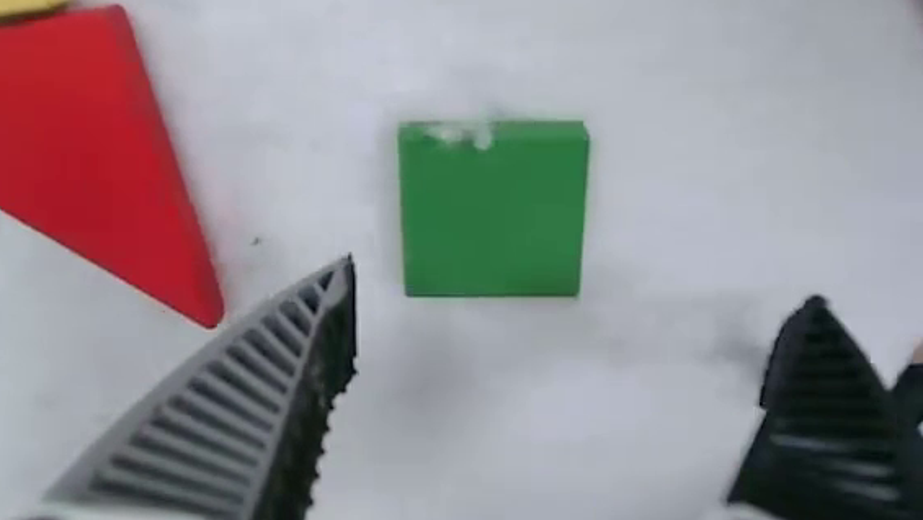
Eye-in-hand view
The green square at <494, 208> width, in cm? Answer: It measures about 3cm.
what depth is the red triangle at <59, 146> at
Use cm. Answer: About 14cm from the camera.
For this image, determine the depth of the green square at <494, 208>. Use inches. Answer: I'd say 5in.
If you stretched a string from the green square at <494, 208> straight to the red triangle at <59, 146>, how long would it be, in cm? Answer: My estimate is 8cm.
